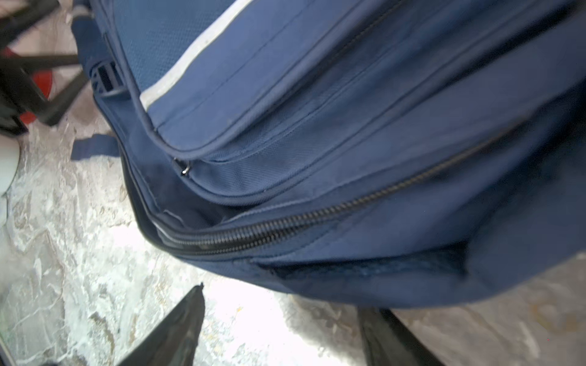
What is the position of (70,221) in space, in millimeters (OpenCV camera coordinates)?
(-235, 45, 232)

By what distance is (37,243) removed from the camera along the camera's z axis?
249 mm

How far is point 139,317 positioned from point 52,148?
264 millimetres

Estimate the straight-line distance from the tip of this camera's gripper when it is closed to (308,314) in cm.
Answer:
4.2

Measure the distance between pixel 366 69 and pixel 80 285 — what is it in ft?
0.982

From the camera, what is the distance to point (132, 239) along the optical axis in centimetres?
18.9

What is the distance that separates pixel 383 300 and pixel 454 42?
3.40 inches

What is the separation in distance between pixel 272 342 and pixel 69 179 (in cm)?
29.3

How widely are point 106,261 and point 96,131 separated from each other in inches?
5.74

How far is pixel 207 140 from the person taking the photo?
0.091 metres

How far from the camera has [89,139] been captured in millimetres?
244

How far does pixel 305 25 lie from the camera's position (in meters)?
0.072

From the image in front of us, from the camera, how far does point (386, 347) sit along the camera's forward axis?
71 mm

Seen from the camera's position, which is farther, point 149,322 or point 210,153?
point 149,322

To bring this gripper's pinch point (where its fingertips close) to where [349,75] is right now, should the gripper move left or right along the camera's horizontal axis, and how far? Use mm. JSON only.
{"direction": "right", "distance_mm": 27}

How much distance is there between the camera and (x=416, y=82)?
0.070 meters

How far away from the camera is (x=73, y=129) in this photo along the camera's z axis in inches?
10.49

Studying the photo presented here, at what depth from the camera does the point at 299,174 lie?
8.3 centimetres

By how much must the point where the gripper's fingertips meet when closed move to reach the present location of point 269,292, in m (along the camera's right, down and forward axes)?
(-0.005, 0.019, 0.038)

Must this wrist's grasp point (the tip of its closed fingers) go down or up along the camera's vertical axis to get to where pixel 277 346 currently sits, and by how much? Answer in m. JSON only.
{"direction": "down", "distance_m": 0.045}

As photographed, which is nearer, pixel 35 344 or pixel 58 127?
pixel 35 344

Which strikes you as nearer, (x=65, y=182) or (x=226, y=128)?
(x=226, y=128)

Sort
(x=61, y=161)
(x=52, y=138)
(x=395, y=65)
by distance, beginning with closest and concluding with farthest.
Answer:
(x=395, y=65) < (x=61, y=161) < (x=52, y=138)

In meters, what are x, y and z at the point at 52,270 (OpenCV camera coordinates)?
(-0.252, 0.096, 0.228)

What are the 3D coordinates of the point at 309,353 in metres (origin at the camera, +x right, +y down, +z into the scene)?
(0.018, 0.094, 0.118)

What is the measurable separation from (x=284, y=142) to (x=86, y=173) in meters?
0.271

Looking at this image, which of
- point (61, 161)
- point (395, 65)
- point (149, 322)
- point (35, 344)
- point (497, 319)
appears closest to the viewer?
point (395, 65)
